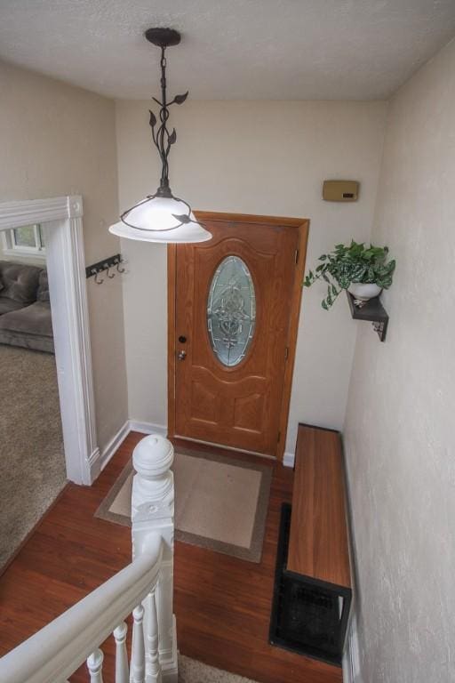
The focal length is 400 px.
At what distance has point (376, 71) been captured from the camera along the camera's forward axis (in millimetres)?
1755

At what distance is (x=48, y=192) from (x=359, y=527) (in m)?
2.44

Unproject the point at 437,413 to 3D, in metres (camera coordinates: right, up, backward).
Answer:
(0.60, -0.21, -1.13)

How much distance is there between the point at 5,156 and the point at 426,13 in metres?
1.80

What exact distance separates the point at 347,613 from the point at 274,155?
2.63 meters

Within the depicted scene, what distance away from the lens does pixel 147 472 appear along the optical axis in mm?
1247

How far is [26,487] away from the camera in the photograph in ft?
9.65

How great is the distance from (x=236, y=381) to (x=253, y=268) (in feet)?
3.09

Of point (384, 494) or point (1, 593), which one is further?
point (1, 593)

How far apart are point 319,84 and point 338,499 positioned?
7.52ft

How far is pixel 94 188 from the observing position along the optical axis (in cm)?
262

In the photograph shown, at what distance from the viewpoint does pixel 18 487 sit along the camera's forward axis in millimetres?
2936

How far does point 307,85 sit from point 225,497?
2691 millimetres

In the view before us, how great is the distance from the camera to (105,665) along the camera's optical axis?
192cm

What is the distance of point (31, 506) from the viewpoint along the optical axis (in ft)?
9.14

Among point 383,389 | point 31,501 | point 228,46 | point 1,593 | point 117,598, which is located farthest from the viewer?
point 31,501

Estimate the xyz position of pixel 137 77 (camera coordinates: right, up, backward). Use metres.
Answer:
(-0.46, 1.35, -2.02)

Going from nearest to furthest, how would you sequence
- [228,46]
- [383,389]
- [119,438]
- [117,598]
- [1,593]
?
[117,598] → [228,46] → [383,389] → [1,593] → [119,438]

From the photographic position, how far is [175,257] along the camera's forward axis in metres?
3.01

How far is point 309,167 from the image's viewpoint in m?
2.56

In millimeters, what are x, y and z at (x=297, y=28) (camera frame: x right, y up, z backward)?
(225, 1008, -1274)

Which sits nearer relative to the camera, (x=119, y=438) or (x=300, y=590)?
(x=300, y=590)

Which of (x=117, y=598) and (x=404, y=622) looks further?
(x=404, y=622)
